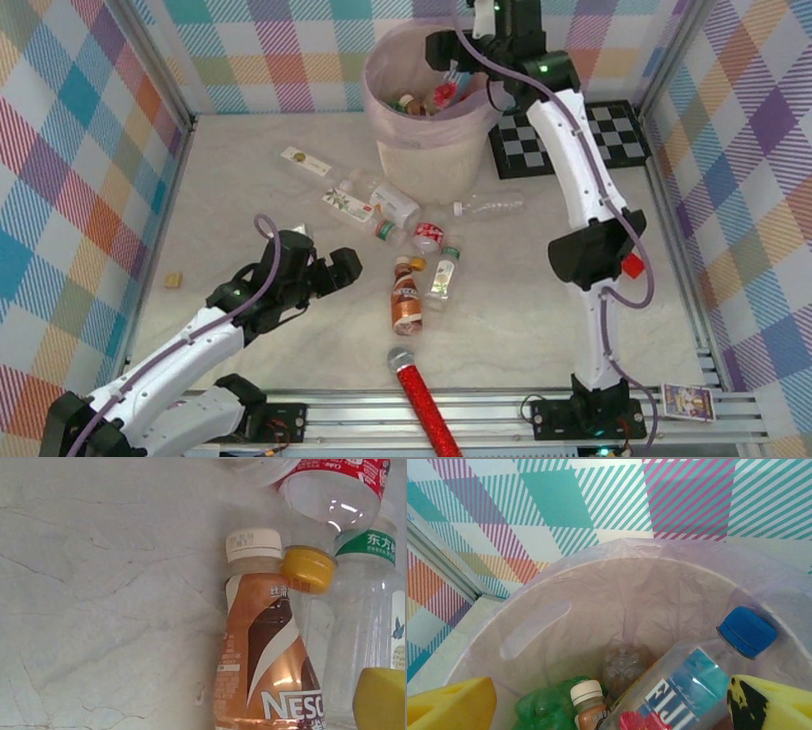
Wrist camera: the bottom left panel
Measure the sideways offset of the brown nescafe bottle near <267, 703> from the jaws.
Answer: Right 0.053 m.
How far in the gripper's pointing direction does the brown nescafe bottle near <267, 703> lie beyond the fingertips?
Answer: About 0.075 m.
I want to point straight at the brown nescafe bottle near <267, 703>. In my camera view, up or down?
Answer: Down.
